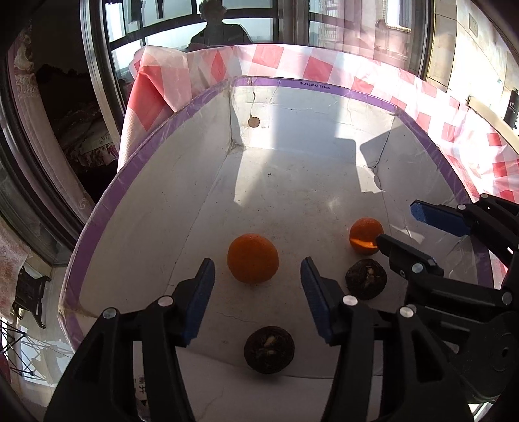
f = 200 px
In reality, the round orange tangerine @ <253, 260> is 43 mm wide.
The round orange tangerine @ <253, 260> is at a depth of 156 mm.
